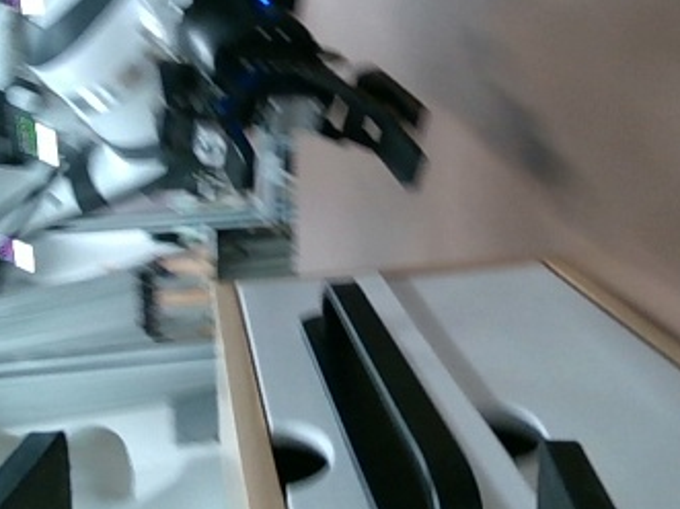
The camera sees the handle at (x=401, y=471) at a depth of 10.2 inches.
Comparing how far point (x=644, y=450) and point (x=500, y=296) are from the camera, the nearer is point (x=644, y=450).
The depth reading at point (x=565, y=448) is 5.7 inches.
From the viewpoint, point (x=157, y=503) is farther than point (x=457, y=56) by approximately 13.2 inches.
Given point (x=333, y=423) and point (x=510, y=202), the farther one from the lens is point (x=510, y=202).
